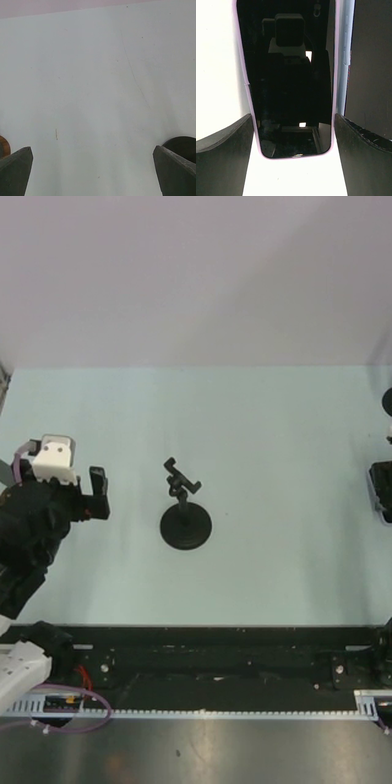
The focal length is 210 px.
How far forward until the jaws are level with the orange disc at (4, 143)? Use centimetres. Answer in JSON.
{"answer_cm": 15.5}

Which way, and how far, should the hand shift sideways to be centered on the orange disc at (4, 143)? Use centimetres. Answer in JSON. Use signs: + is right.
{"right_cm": -18.1}

